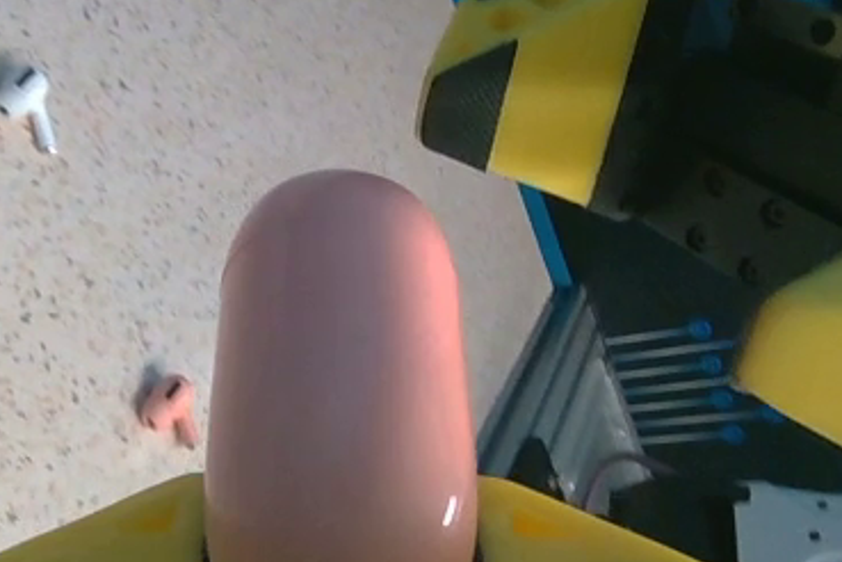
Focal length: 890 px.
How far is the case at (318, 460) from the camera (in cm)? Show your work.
Physical size ≈ 2.0 cm
Edge pixels: (206, 460), (475, 460)
Size in the image = 475 − 206 = 269 px
Depth = focal length × physical size / size in the image = 890 × 2.0 / 269 = 6.6 cm
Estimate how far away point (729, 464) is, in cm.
81.2
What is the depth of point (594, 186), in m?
0.21
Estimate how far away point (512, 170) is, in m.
0.19
